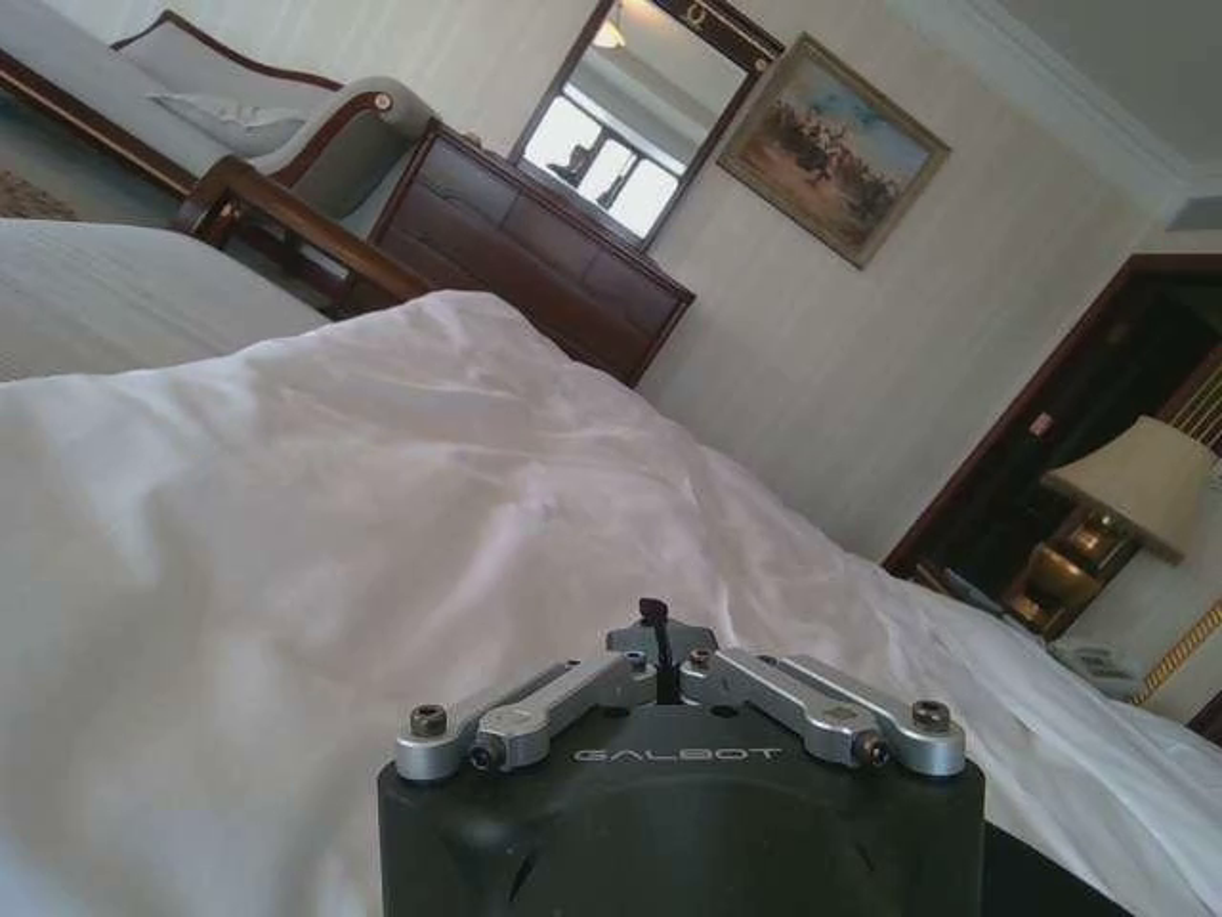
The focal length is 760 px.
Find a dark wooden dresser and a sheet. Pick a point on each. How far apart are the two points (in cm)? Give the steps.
Dark wooden dresser: pixel (472, 224), depth ≈ 277.7 cm
Sheet: pixel (273, 545), depth ≈ 34.4 cm
Offset in the image plane ≈ 100.2 cm
Depth offset = 277.7 − 34.4 = 243.3 cm
Total distance = √(offset in the image plane² + depth offset²) = √(100.2² + 243.3²) = 263.1 cm
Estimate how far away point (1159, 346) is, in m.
3.21
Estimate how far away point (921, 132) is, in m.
3.16
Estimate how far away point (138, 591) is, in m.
0.27
